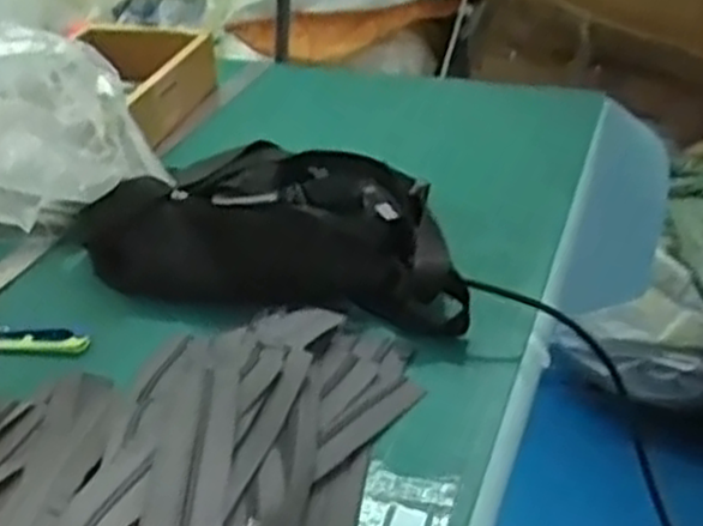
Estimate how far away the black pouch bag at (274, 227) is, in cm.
79.7
